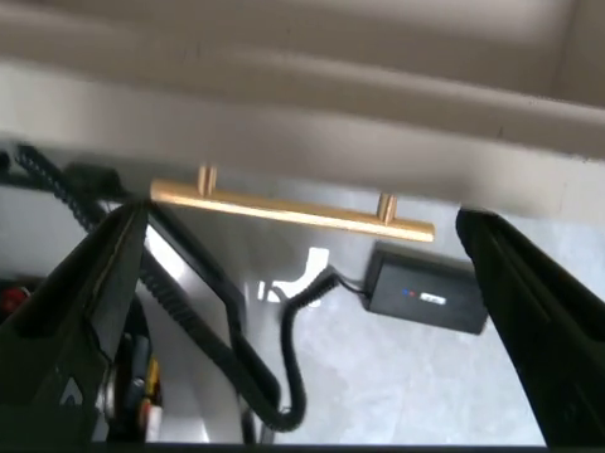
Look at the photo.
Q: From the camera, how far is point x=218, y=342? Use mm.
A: 477mm
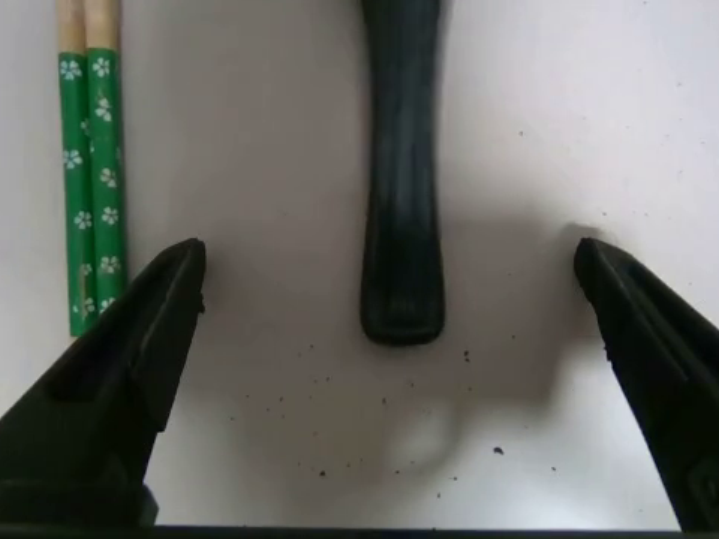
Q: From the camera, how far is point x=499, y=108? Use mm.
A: 140mm
